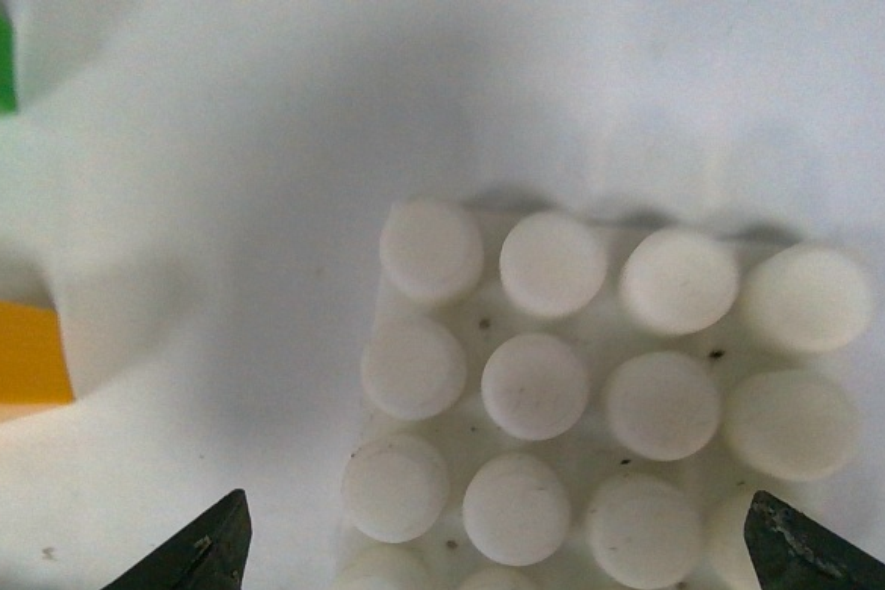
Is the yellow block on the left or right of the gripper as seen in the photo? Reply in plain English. Pretty sure it's left.
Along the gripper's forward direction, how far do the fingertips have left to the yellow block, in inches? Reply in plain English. Looks like 2.6 in.
